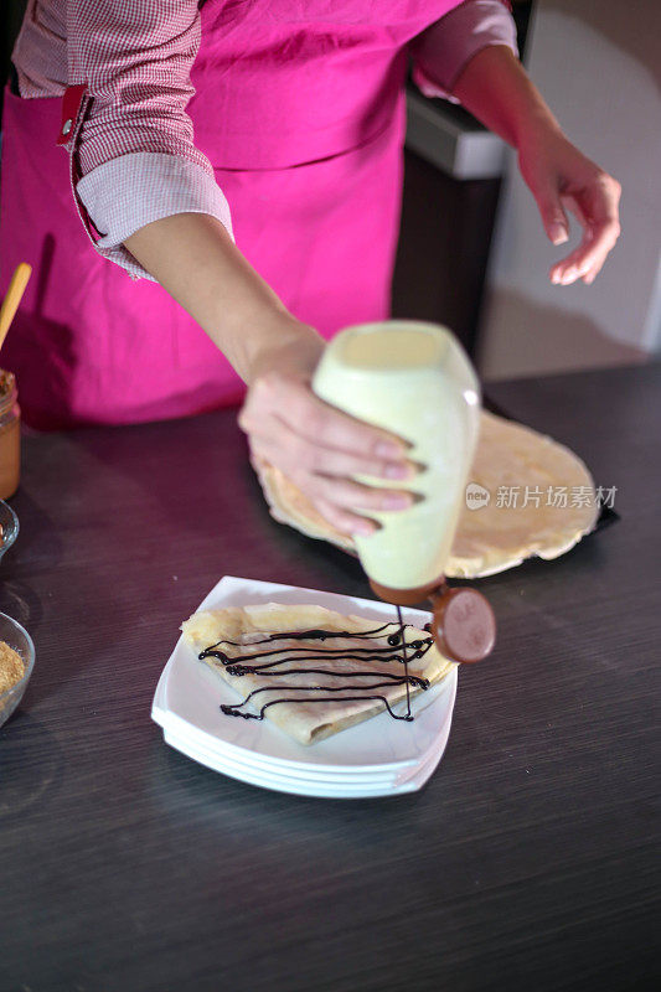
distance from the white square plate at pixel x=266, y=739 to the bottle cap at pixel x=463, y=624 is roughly 154 millimeters
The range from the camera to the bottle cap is 872 millimeters.
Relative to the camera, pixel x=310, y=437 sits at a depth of 791 millimeters.
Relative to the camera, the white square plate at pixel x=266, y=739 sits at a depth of 933 millimeters.
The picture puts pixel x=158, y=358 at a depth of 1387 millimeters.
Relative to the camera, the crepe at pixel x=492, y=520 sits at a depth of 1238 millimeters.
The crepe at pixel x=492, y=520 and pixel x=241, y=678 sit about 350 millimeters from each other.
